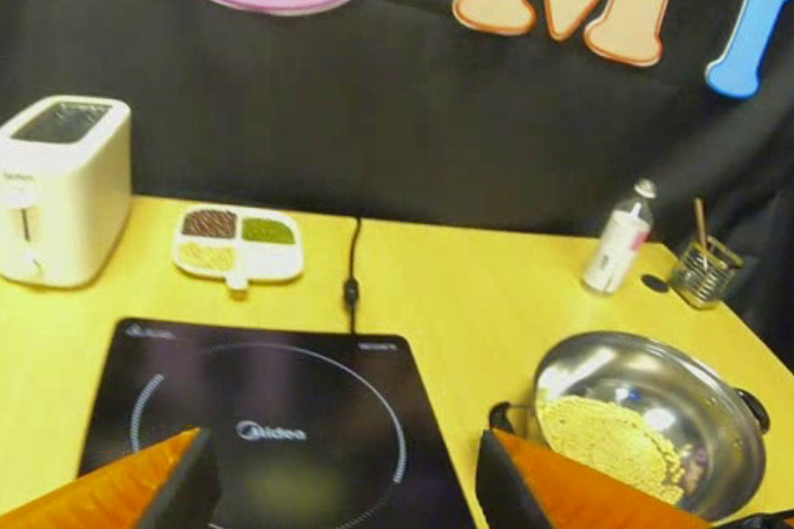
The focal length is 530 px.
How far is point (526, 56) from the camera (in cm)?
66.5
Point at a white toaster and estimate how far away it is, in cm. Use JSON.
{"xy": [53, 159], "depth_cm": 46.1}
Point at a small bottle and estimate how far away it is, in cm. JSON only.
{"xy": [631, 216], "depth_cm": 64.3}
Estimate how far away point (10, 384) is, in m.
0.36
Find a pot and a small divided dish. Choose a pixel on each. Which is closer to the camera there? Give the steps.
Pot: pixel (697, 427), depth: about 41.4 cm
Small divided dish: pixel (236, 241), depth: about 65.0 cm
Depths: 41.4 < 65.0
Closer to the camera: pot
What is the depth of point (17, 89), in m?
0.62
